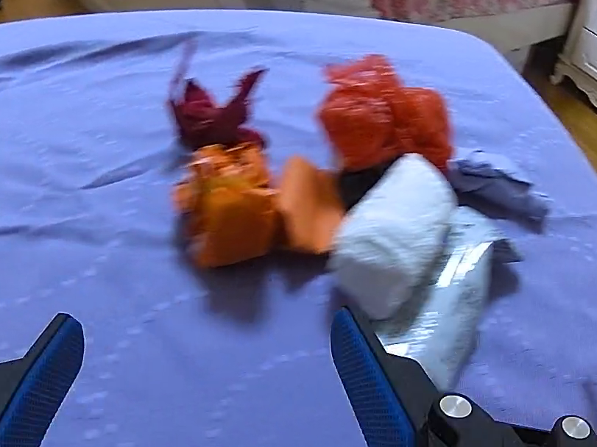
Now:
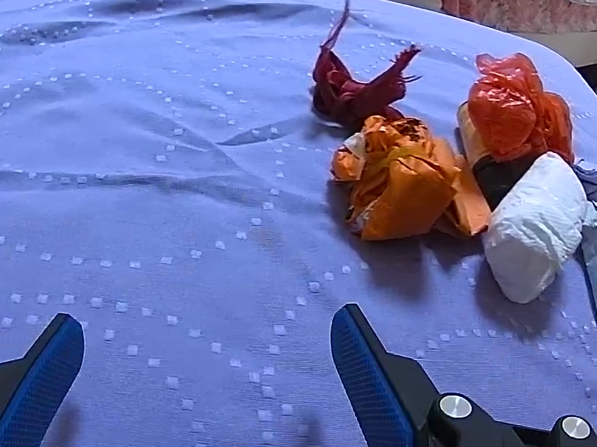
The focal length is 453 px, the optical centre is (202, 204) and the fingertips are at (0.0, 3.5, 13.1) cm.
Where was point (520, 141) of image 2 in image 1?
[374, 147]
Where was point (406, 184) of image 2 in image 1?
[221, 213]
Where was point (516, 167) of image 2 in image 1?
[373, 175]
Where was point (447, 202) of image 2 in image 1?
[270, 226]
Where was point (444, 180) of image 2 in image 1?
[260, 206]
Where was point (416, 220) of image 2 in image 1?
[242, 247]
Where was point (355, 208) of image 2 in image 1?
[191, 238]
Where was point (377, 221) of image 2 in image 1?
[209, 250]
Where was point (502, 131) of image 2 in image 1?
[351, 141]
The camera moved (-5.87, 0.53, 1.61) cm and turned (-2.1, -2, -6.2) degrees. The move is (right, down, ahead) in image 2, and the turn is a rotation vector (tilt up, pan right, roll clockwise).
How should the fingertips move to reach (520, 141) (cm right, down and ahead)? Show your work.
Same point in image 1: (374, 147)
Lens distortion: too large to triangulate
Depth: about 16.4 cm
Right of the camera: about 14.2 cm
Down from the camera: about -2.8 cm
From the fingertips = (right, down, depth) - fingertips = (14.2, -2.8, 16.4) - (0.0, 3.5, 13.1) = (14.2, -6.3, 3.3) cm
Between the fingers? no
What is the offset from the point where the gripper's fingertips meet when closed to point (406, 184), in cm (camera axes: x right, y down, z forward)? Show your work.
Same point in image 1: (221, 213)
Lens distortion: too large to triangulate
Depth: about 14.7 cm
Right of the camera: about 7.1 cm
Down from the camera: about -0.7 cm
From the fingertips = (right, down, depth) - fingertips = (7.1, -0.7, 14.7) - (0.0, 3.5, 13.1) = (7.1, -4.2, 1.6) cm
Between the fingers? no
